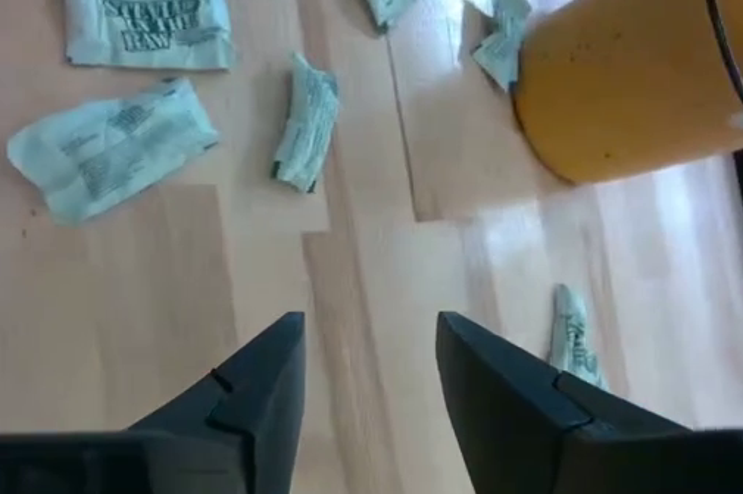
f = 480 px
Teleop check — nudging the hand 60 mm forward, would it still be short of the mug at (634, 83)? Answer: yes
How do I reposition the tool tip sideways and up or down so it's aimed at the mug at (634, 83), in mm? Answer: right 117 mm and up 53 mm
